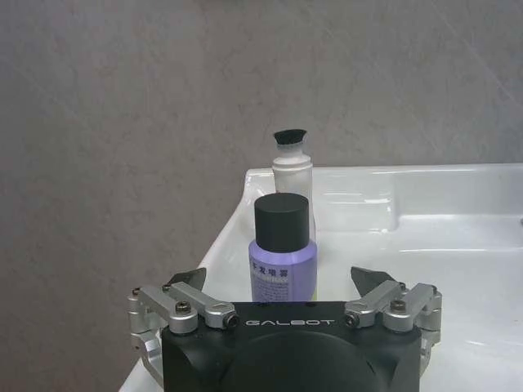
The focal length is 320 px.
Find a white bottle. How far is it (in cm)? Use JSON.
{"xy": [292, 168], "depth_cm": 29.6}
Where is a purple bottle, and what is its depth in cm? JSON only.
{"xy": [282, 254], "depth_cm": 18.6}
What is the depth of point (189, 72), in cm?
45.8
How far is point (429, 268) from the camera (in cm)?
34.9
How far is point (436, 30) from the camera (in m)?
0.40
